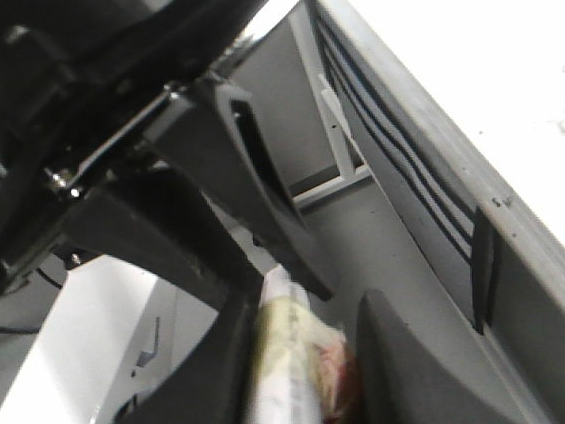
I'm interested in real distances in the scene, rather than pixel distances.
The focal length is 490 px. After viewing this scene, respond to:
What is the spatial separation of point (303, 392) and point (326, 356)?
0.66 inches

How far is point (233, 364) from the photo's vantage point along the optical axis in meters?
0.09

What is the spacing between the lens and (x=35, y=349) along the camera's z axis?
45.5cm

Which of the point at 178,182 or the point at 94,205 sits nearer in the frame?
the point at 94,205

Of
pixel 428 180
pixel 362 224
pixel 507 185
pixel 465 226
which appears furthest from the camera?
pixel 362 224

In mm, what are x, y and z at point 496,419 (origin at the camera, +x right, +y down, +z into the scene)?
(30, 29, 69)

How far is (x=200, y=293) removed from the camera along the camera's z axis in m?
0.15

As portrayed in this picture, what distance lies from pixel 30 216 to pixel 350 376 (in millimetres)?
114

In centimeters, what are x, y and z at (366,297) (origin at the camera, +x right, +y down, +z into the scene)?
(1.9, 1.9, 11.0)

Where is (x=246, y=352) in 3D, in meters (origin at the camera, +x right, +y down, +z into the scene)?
(-0.007, 0.027, 0.097)

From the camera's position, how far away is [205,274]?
0.15m

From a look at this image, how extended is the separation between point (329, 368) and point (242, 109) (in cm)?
9.5

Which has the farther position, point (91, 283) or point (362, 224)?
point (362, 224)

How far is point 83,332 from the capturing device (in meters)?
0.45

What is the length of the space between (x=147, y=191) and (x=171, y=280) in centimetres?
2.8

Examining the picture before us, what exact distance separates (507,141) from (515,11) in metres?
0.07

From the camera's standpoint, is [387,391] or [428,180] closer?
[387,391]

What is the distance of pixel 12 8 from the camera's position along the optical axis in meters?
0.13

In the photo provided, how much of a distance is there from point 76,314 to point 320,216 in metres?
0.99

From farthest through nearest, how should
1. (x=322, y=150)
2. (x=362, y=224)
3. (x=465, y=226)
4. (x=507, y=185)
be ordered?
(x=362, y=224), (x=322, y=150), (x=465, y=226), (x=507, y=185)

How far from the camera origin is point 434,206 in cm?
51.3

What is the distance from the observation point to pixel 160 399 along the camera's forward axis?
74 millimetres

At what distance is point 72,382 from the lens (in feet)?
1.48
